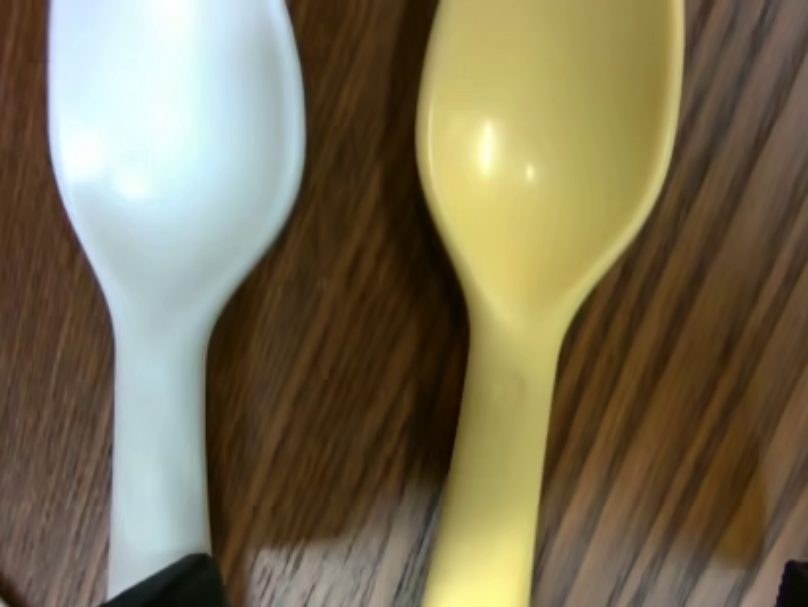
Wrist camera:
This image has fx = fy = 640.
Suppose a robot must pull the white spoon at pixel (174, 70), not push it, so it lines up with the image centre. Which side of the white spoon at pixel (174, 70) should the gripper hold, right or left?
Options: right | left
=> right
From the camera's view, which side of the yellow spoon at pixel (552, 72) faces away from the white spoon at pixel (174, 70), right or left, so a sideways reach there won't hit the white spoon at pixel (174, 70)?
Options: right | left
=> right
